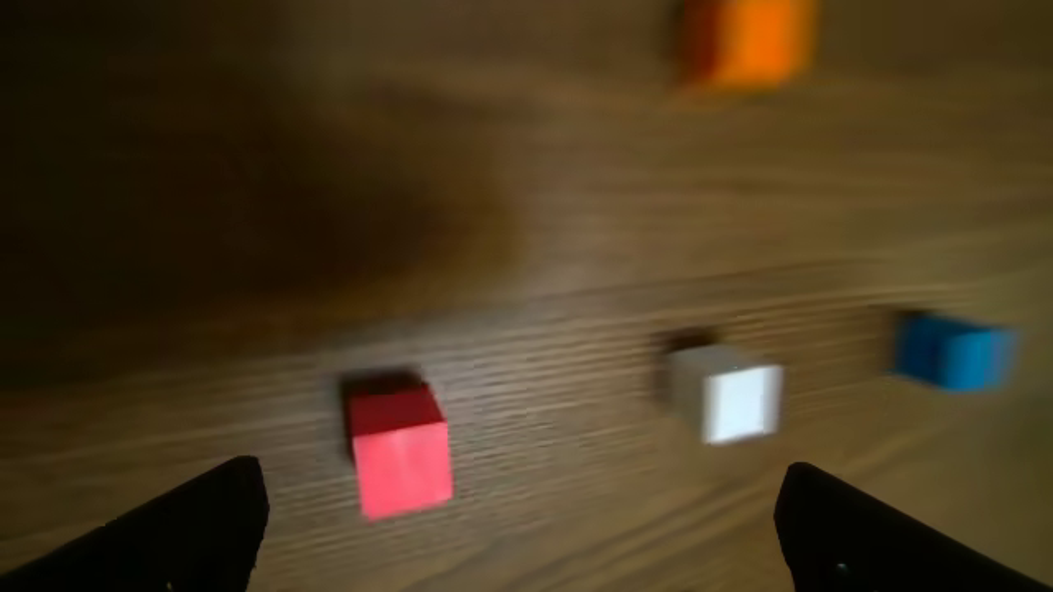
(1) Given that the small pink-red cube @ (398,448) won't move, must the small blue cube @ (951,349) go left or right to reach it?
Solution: left
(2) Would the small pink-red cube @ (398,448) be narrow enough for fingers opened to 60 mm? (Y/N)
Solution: Y
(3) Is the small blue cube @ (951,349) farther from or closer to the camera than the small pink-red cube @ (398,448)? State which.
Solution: farther
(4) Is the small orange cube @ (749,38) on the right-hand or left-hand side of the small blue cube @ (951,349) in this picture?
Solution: left
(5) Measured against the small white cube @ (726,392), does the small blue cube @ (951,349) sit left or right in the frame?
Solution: right
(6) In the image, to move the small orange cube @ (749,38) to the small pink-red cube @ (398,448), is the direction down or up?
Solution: down
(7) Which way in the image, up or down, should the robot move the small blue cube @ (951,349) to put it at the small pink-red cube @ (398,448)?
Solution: down
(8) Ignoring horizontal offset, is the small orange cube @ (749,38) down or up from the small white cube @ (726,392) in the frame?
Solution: up
